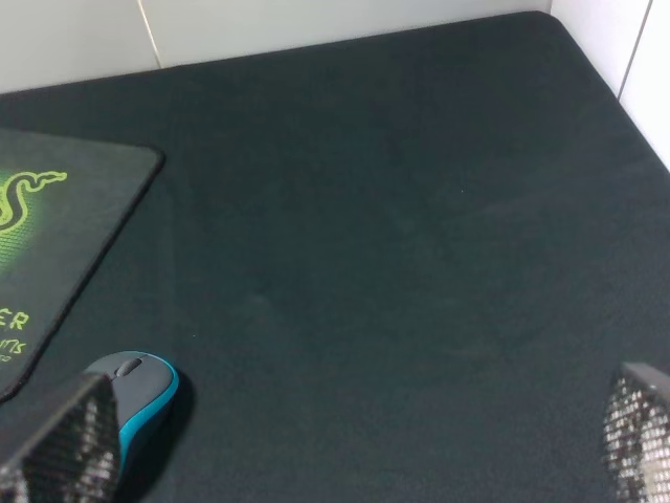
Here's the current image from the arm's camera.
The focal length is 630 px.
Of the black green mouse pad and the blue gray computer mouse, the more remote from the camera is the black green mouse pad.
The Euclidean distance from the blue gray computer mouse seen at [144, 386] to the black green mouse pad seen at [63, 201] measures 0.22 m.
